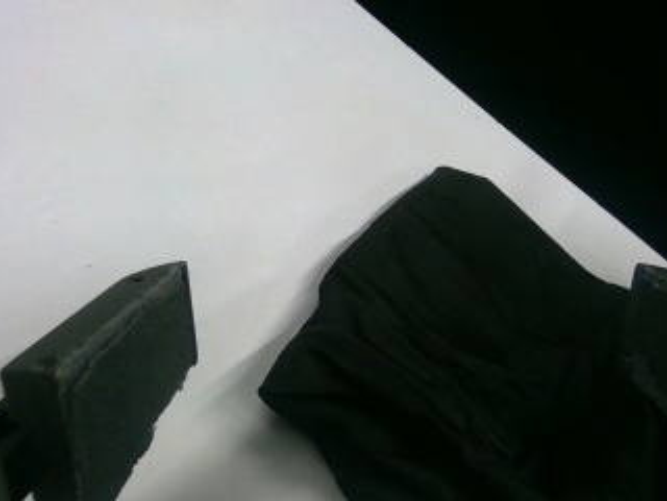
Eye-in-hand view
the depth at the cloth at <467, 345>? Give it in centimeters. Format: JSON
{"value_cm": 20.2}

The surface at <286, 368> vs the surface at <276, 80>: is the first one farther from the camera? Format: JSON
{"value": false}

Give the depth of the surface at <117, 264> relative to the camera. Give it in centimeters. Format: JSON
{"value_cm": 16.0}

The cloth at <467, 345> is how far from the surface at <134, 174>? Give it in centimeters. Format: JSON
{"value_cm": 16.0}

